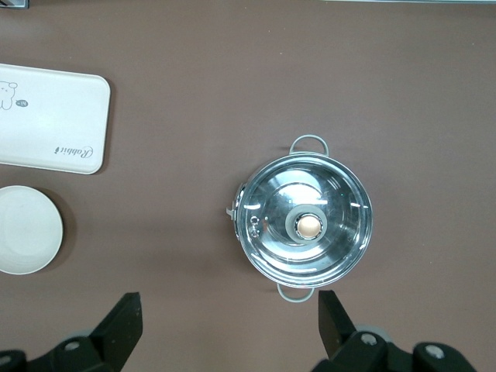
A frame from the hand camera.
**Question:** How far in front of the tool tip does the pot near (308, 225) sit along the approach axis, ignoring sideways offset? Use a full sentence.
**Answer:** The approach depth from the fingertips to the pot near (308, 225) is about 32.0 centimetres.

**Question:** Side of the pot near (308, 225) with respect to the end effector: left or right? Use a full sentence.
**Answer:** Relative to my fingers, the pot near (308, 225) is on my right.

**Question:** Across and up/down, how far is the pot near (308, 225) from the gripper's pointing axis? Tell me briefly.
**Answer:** Move 10.8 centimetres to the right and 4.0 centimetres down.

